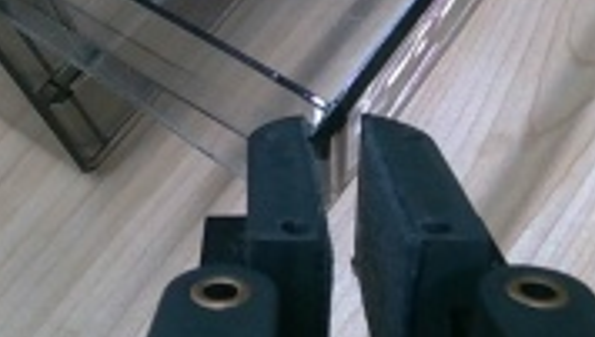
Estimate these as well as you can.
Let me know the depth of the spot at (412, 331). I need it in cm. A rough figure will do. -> 8 centimetres
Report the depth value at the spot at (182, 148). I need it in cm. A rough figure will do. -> 21 centimetres
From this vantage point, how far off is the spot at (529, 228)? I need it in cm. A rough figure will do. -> 19 centimetres
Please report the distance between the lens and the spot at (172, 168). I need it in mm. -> 205 millimetres
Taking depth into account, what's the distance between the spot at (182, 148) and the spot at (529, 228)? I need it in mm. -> 96 millimetres
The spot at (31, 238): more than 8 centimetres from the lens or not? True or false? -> true
